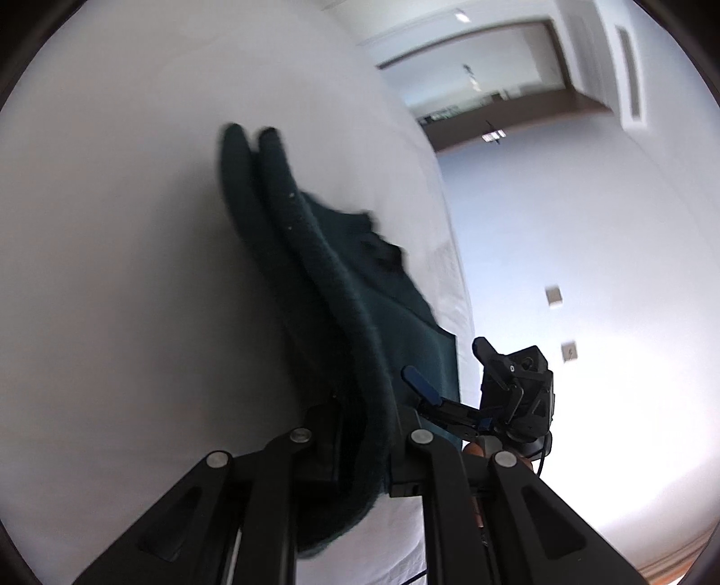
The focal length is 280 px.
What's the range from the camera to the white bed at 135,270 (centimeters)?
11.5 cm.
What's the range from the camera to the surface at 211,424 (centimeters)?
13.3 cm.
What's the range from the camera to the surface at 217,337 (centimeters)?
15.2 cm.
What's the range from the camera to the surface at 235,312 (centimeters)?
16.8 cm.
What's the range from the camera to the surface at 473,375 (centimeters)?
61.8 cm.
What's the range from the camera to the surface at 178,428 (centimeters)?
11.5 cm.
